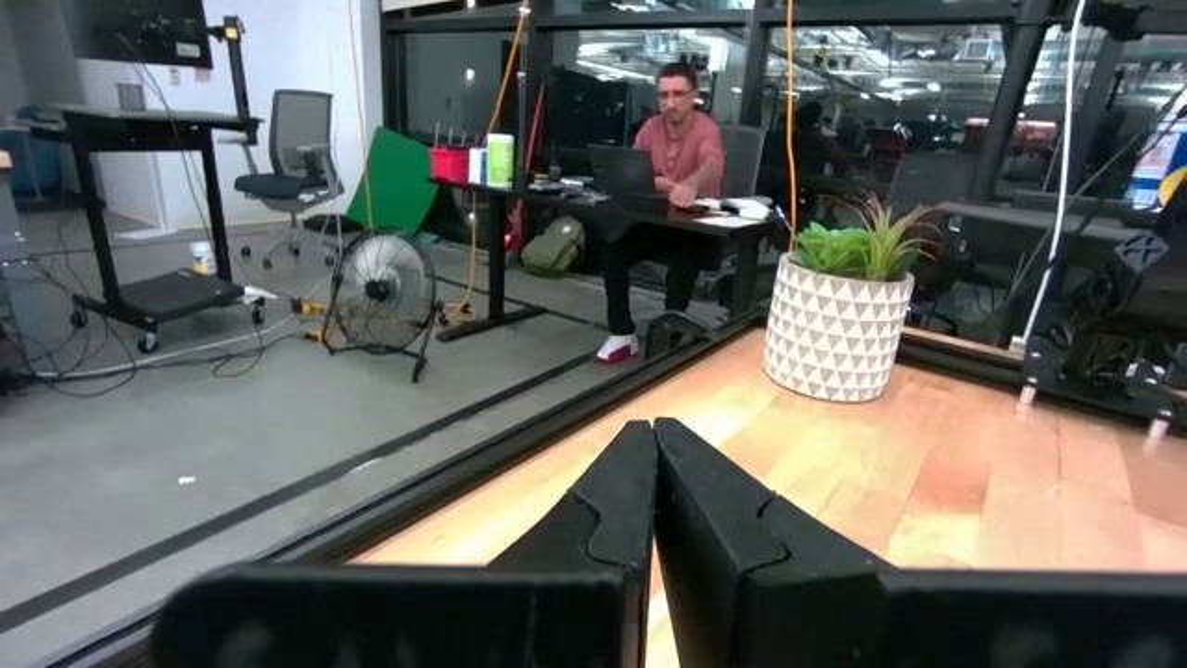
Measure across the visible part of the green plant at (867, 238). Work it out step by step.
Real span ≈ 11.3 cm
Opposite edges: (806, 230), (923, 246)
Apparent span = sqrt((923 - 806)^2 + (246 - 230)^2) = 118 px
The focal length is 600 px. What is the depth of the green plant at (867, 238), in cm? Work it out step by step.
Distance = focal length * real span / apparent span = 600 * 11.3 / 118 = 57.5 cm
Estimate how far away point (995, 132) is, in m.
1.134
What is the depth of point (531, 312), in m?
3.348
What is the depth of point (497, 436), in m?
0.454
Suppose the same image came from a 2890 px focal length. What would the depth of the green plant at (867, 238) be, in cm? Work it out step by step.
Distance = focal length * real span / apparent span = 2890 * 11.3 / 118 = 276.8 cm
